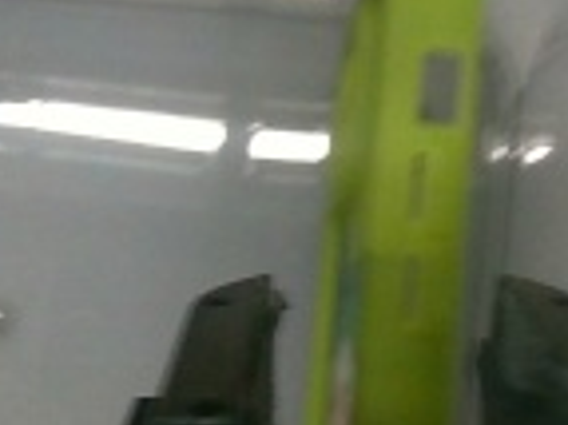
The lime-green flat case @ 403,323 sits 114 mm from the camera.
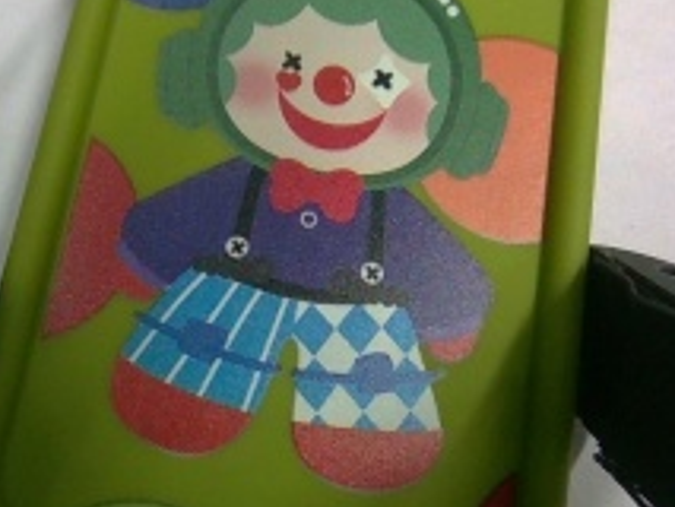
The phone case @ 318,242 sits 86 mm from the camera.
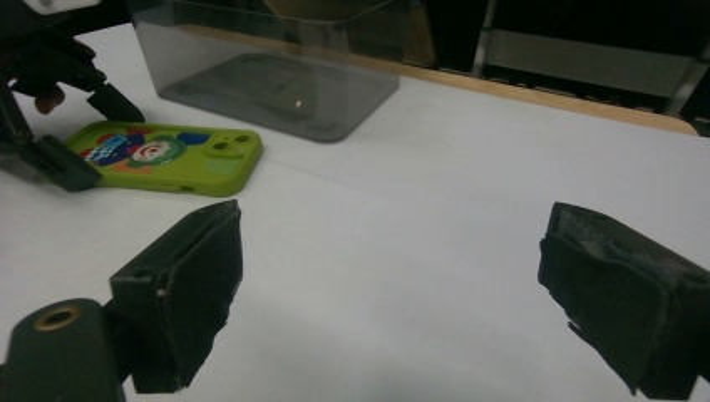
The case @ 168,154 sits 277 mm from the camera.
